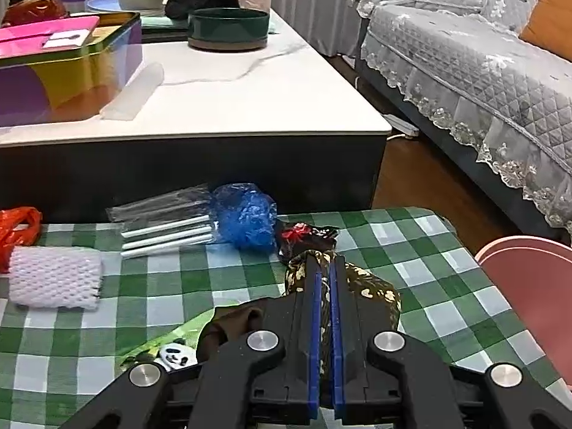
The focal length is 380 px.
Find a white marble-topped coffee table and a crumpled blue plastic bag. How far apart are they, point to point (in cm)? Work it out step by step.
White marble-topped coffee table: at (217, 104), depth ≈ 38.2 cm
Crumpled blue plastic bag: at (244, 215), depth ≈ 33.3 cm
Difference in the image plane ≈ 11.8 cm
Depth difference = 38.2 − 33.3 = 4.9 cm
Straight-line distance = √(difference in the image plane² + depth difference²) = √(11.8² + 4.9²) = 12.8 cm
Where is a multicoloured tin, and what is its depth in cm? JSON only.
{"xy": [39, 74], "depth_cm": 27.6}
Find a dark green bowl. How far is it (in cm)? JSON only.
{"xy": [229, 28], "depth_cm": 55.7}
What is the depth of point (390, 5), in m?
1.593
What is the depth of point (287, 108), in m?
0.397
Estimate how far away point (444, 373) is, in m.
0.065
